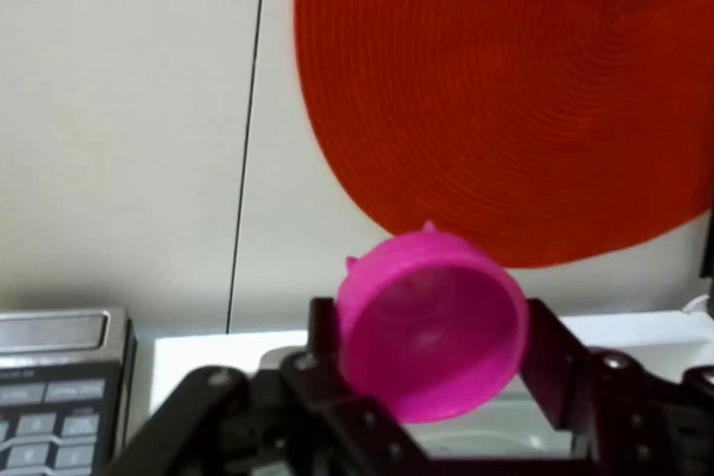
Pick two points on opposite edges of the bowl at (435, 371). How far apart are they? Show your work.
Physical size ≈ 5.8 cm
Edges: (387, 240), (470, 410)
Apparent size = √((470 - 387)² + (410 - 240)²) = 189 px
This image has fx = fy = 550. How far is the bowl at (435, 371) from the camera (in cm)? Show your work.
Depth = focal length · physical size / apparent size = 550 · 5.8 / 189 = 16.9 cm
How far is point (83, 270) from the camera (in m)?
0.347
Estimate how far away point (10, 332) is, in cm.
31.5
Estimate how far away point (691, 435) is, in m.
0.113
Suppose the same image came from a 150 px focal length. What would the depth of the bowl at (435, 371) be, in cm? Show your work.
Depth = focal length · physical size / apparent size = 150 · 5.8 / 189 = 4.6 cm
